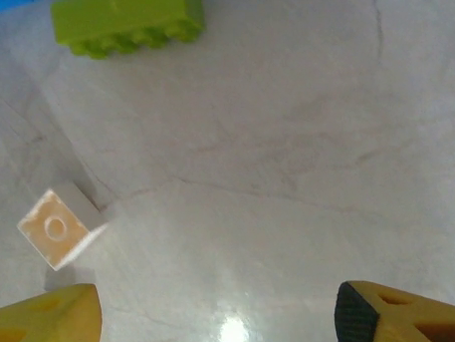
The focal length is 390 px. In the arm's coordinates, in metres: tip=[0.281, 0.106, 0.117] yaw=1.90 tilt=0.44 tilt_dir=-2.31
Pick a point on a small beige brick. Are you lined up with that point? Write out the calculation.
Small beige brick: pixel (58, 227)
Going straight down, the gripper lands at: (265, 211)
Gap right in the picture: about -0.104 m
Gap up in the picture: about -0.008 m
Picture right, in the arm's axes = (cos(yaw), sin(yaw)) = (cos(1.90), sin(1.90)) = (-0.323, 0.946)
Picture up, in the arm's axes = (-sin(yaw), cos(yaw)) = (-0.946, -0.323)
Move = gap right * picture right + gap up * picture up = -0.104 * (-0.323, 0.946) + (-0.008) * (-0.946, -0.323) = (0.041, -0.096) m
New position = tip + move = (0.281, 0.106) + (0.041, -0.096) = (0.322, 0.010) m
Distance to move = sqrt(0.041^2 + (-0.096)^2) = 0.104 m
Lined up (within 0.02 m)? 0.104 >= 0.02, so no
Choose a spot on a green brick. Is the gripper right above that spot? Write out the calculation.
Green brick: pixel (127, 14)
Going straight down, the gripper lands at: (265, 211)
Gap right in the picture: about -0.054 m
Gap up in the picture: about 0.091 m
Picture right, in the arm's axes = (cos(yaw), sin(yaw)) = (cos(1.90), sin(1.90)) = (-0.323, 0.946)
Picture up, in the arm's axes = (-sin(yaw), cos(yaw)) = (-0.946, -0.323)
Move = gap right * picture right + gap up * picture up = -0.054 * (-0.323, 0.946) + 0.091 * (-0.946, -0.323) = (-0.069, -0.080) m
New position = tip + move = (0.281, 0.106) + (-0.069, -0.080) = (0.212, 0.026) m
Distance to move = sqrt((-0.069)^2 + (-0.080)^2) = 0.106 m
Lined up (within 0.02 m)? 0.106 >= 0.02, so no
